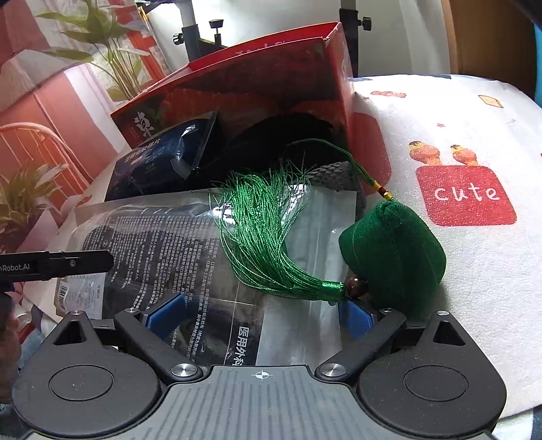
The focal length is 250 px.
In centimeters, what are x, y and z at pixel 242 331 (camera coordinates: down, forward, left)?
(5.3, 13.4, 1.0)

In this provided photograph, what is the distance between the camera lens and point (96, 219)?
0.716ft

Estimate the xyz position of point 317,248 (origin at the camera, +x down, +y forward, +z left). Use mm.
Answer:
(7, 147, -34)

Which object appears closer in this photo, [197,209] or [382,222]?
[382,222]

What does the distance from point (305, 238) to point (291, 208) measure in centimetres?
2.4

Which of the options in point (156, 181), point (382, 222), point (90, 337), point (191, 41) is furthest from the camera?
point (191, 41)

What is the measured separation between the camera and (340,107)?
0.643 feet

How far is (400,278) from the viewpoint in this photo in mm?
107

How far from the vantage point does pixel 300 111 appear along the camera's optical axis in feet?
0.693

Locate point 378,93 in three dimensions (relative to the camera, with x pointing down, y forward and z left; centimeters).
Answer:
(-22.8, 32.6, -19.1)

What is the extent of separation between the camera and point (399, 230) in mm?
101

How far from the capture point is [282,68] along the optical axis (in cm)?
18.1

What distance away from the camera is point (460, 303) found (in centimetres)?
11.8

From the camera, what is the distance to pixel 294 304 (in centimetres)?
13.4

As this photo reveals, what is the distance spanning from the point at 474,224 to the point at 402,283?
0.110 metres

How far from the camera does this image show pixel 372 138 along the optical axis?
0.254 meters

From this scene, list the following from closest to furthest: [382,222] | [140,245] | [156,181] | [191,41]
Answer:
[382,222] → [140,245] → [156,181] → [191,41]

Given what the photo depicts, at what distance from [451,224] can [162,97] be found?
12.26 inches

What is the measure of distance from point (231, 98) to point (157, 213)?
131 millimetres

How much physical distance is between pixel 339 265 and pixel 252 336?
6.3 centimetres

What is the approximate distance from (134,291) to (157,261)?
29mm

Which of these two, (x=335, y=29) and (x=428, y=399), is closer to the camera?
(x=428, y=399)
